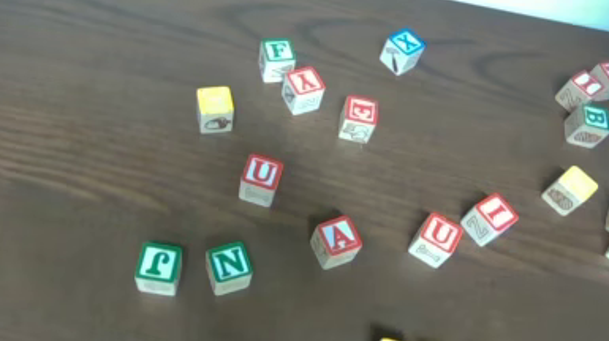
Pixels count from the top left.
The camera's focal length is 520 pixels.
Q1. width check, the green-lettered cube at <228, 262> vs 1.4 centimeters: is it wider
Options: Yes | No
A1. Yes

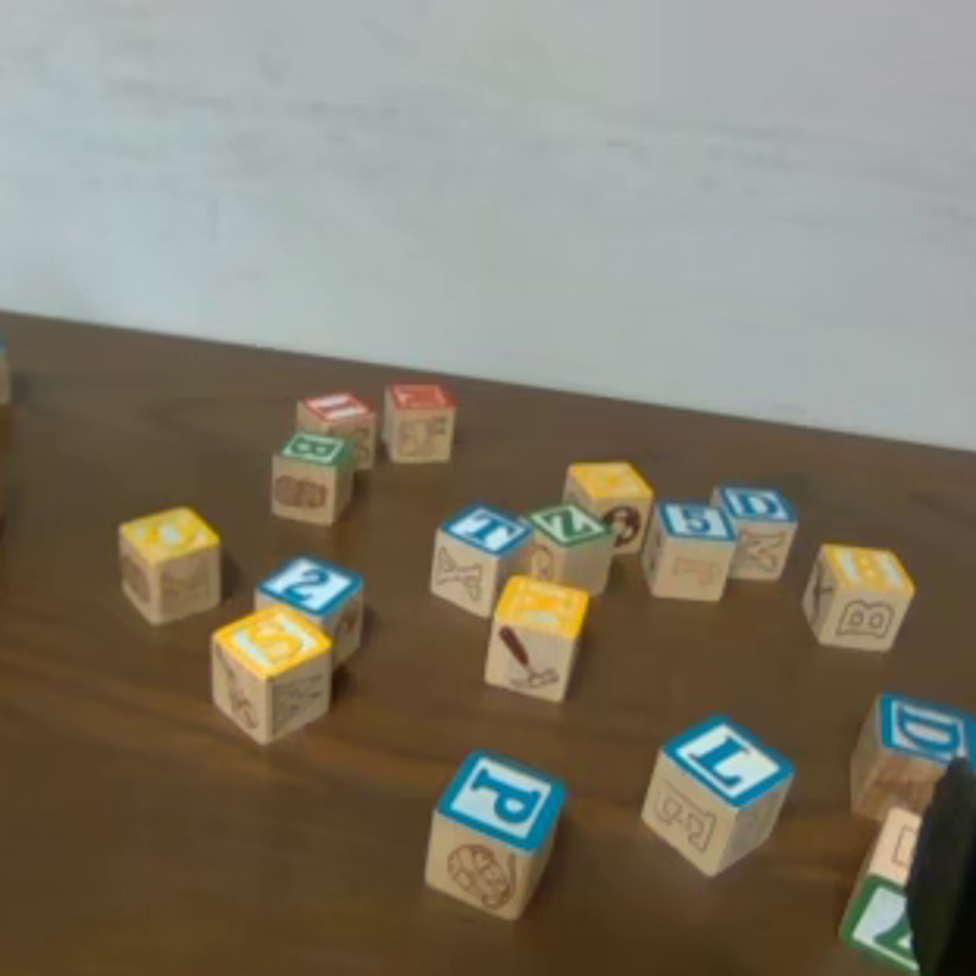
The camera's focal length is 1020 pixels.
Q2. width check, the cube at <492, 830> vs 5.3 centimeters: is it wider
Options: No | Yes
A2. No

